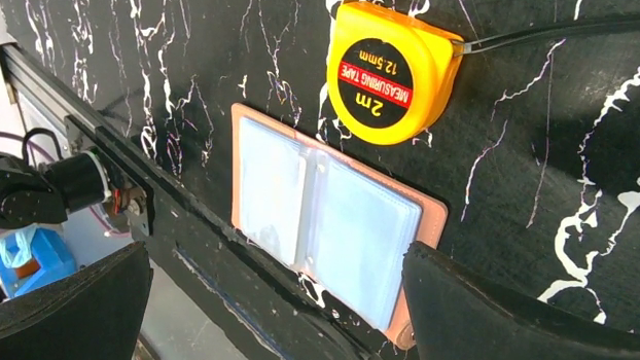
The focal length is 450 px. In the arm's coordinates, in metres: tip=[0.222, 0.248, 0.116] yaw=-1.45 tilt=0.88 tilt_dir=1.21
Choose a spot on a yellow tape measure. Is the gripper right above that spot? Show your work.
Yellow tape measure: pixel (393, 60)
Spot straight below the gripper: (434, 159)
Gap right in the image ~ -0.015 m
Gap up in the image ~ 0.047 m
Image right, in the arm's axes = (cos(yaw), sin(yaw)) = (cos(-1.45), sin(-1.45)) = (0.121, -0.993)
Image up, in the arm's axes = (-sin(yaw), cos(yaw)) = (0.993, 0.121)
Move = gap right * image right + gap up * image up = -0.015 * (0.121, -0.993) + 0.047 * (0.993, 0.121) = (0.045, 0.021) m
Goal = tip + move = (0.222, 0.248) + (0.045, 0.021) = (0.267, 0.269) m
Length of the move = sqrt(0.045**2 + 0.021**2) = 0.050 m
Lined up (within 0.02 m)? 0.050 >= 0.02, so no
